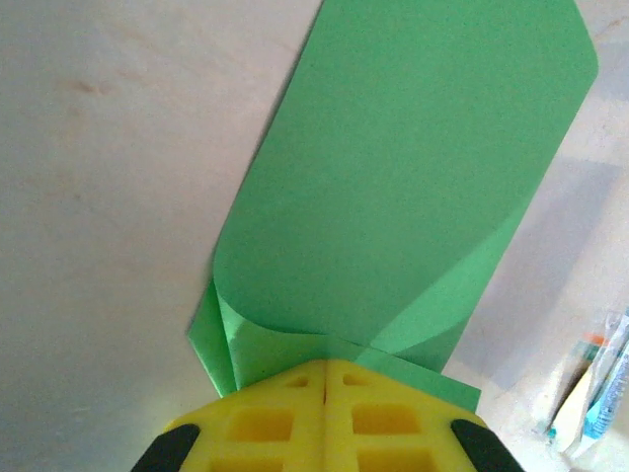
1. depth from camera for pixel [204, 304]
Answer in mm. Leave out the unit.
65
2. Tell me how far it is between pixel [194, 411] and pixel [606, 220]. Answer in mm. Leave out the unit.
229
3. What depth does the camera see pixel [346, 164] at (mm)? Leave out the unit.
74
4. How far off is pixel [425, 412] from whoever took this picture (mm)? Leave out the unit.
66
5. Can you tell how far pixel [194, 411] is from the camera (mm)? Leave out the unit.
68
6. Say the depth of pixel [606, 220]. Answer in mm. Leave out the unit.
209
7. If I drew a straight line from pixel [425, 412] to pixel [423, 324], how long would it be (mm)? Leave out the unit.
51
